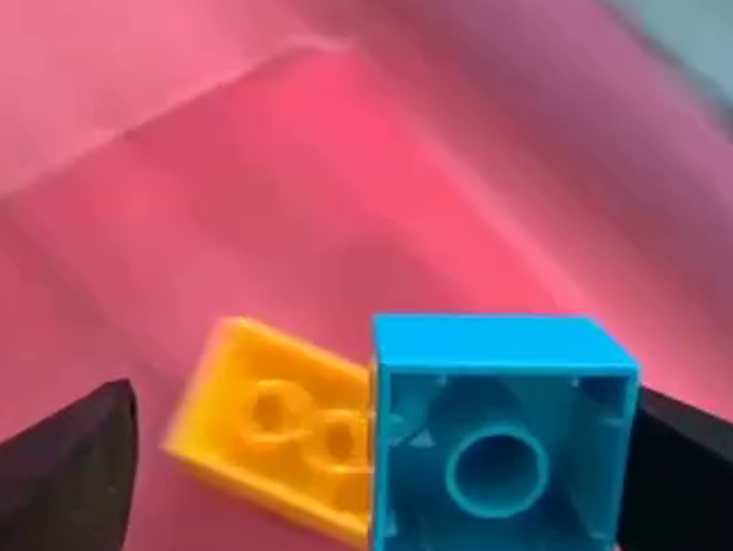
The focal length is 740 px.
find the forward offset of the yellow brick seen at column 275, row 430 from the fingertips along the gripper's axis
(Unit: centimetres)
Close to 4.1 centimetres.
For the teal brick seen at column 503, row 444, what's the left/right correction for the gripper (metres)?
Probably 0.015 metres right.
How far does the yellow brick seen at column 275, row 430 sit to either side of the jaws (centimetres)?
Approximately 1.8 centimetres left.
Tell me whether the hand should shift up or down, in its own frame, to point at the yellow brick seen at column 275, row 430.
Move down.
